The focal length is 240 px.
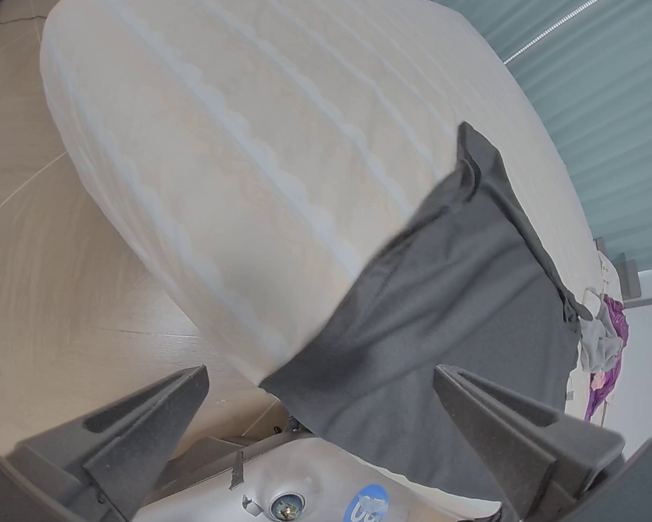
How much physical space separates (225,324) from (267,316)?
0.030 metres

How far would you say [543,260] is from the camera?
13.65 inches

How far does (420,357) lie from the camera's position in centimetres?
17.4

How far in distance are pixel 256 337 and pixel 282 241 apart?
6.1cm

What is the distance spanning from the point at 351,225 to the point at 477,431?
0.451 feet

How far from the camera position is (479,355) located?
0.690 feet

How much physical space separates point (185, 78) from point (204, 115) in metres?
0.039

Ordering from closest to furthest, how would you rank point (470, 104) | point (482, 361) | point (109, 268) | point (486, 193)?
point (482, 361)
point (486, 193)
point (470, 104)
point (109, 268)

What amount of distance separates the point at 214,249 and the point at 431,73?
0.400 metres

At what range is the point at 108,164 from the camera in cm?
12.9

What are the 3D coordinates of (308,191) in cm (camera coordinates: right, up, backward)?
(-1.1, 4.6, -15.8)

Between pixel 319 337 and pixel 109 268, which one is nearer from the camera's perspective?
pixel 319 337

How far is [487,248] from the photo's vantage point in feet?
0.798

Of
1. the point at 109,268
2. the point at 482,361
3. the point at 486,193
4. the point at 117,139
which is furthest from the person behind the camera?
the point at 109,268

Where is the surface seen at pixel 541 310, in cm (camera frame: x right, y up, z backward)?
(34.2, -8.0, -30.5)

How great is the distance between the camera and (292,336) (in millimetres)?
145

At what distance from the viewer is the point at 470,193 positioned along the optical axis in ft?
0.815

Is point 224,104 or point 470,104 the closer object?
point 224,104

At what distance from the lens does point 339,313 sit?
15.3 cm

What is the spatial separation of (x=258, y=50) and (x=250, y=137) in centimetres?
9.9

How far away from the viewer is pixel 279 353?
5.81 inches

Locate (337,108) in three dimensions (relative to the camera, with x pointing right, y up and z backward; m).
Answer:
(0.010, 0.128, -0.184)

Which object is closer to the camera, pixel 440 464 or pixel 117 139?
pixel 117 139
